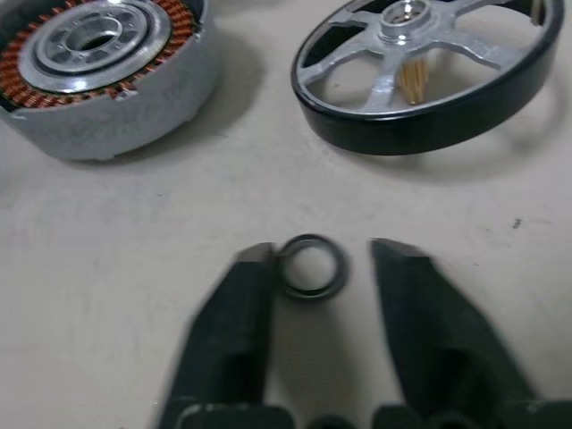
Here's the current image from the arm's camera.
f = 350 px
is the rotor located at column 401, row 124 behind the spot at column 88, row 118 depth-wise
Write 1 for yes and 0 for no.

0

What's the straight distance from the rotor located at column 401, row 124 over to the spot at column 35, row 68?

About 135 millimeters, straight-line.

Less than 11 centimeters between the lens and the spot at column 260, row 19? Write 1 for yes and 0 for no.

0

